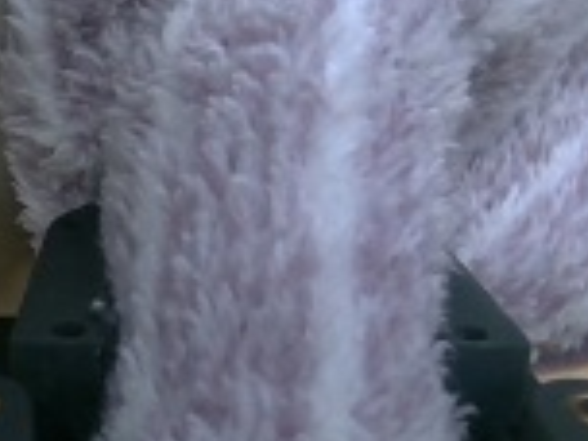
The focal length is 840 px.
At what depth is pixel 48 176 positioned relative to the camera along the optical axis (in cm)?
9.7

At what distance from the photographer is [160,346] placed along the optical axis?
0.07 metres

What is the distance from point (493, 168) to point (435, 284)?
2.9cm

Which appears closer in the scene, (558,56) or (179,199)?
(179,199)

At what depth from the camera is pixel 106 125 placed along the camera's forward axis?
0.285 feet

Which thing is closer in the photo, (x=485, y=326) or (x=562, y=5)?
(x=485, y=326)

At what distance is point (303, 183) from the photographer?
0.251ft

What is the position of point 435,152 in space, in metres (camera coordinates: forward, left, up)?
(0.086, -0.013, 0.007)

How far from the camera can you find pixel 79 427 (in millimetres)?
74

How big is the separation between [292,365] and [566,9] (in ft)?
0.19

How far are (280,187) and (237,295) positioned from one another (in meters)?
0.01

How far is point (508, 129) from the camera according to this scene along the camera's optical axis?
4.17 inches

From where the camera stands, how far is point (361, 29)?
0.08m

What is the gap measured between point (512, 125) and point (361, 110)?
0.03 metres

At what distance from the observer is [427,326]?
0.08m

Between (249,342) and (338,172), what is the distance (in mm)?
18

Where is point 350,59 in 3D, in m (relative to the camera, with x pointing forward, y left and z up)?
(0.082, -0.005, 0.015)

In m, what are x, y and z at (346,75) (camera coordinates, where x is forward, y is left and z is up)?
(0.081, -0.005, 0.014)

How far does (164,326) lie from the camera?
0.07m

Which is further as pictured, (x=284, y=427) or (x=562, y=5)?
(x=562, y=5)
